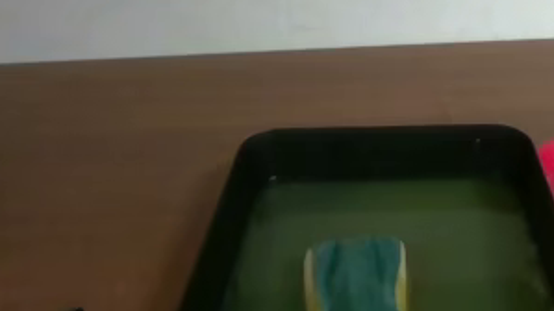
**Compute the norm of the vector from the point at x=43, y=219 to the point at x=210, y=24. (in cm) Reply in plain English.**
The straight-line distance between the point at x=43, y=219 and the point at x=210, y=24 is 27.5 cm.

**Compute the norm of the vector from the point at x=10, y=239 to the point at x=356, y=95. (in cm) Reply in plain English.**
The straight-line distance between the point at x=10, y=239 and the point at x=356, y=95 is 27.8 cm.

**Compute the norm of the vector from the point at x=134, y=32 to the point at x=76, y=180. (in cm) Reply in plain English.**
The straight-line distance between the point at x=134, y=32 and the point at x=76, y=180 is 22.8 cm.

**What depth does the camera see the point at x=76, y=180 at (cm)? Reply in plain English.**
The point at x=76, y=180 sits 46.2 cm from the camera.

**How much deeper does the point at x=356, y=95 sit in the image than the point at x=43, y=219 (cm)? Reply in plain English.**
Along the optical axis, the point at x=356, y=95 is offset behind the point at x=43, y=219 by 9.7 cm.

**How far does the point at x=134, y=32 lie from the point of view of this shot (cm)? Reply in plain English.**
The point at x=134, y=32 appears at a camera distance of 64.0 cm.

